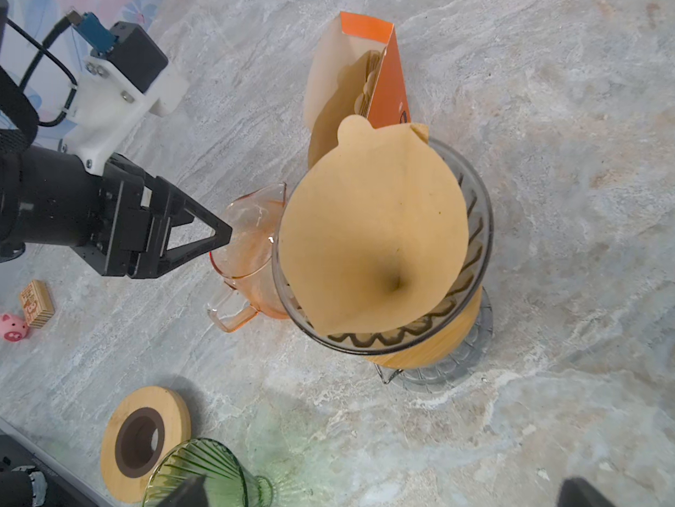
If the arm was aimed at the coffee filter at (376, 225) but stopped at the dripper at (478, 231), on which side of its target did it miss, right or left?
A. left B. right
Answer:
B
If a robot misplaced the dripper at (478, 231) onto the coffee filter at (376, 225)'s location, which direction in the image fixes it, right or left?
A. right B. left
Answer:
A
